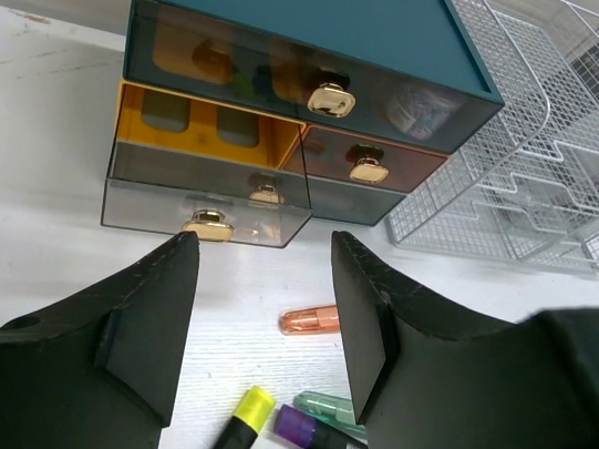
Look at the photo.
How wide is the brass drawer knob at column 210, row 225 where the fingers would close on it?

My estimate is 2.4 cm.

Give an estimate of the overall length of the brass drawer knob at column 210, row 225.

3.4 cm or so.

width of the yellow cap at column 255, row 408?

I'd estimate 2.6 cm.

